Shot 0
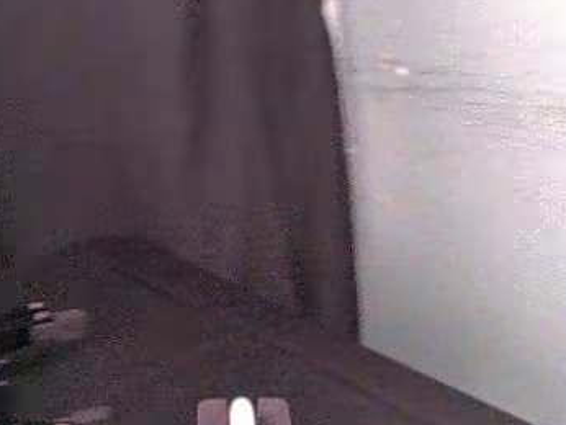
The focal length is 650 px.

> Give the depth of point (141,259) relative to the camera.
788 millimeters
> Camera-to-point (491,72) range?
735 millimeters
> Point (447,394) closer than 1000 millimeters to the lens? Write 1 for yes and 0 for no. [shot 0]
1
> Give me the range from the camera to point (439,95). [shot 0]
792 millimeters
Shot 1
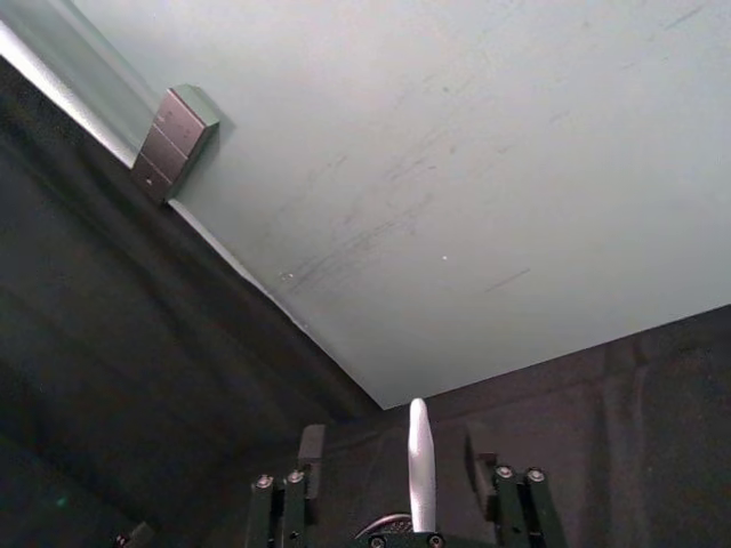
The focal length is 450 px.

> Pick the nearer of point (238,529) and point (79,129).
point (238,529)
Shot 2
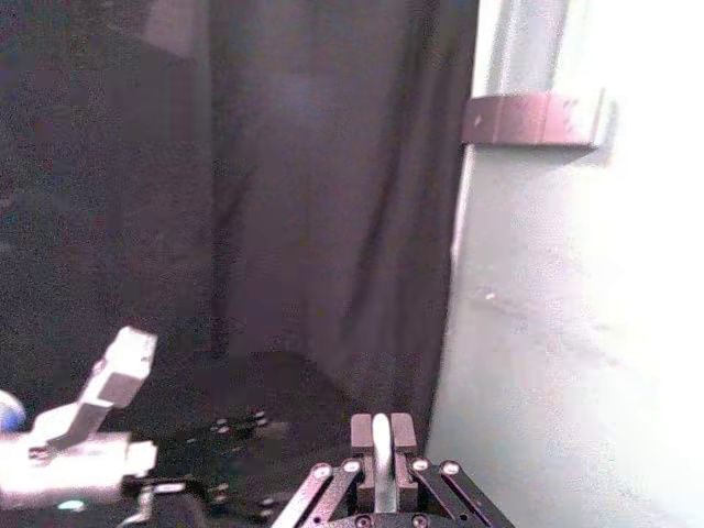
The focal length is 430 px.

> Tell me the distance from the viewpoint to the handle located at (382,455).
141 millimeters
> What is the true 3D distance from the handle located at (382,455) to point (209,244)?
721 millimeters
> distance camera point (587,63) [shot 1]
531 millimeters
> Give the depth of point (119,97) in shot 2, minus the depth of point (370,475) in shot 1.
188 millimeters
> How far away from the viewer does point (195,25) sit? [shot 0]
817 millimeters
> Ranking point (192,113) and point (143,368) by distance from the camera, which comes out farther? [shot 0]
point (192,113)
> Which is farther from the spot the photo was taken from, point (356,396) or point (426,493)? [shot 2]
point (356,396)
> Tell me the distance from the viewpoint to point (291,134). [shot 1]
756 millimeters
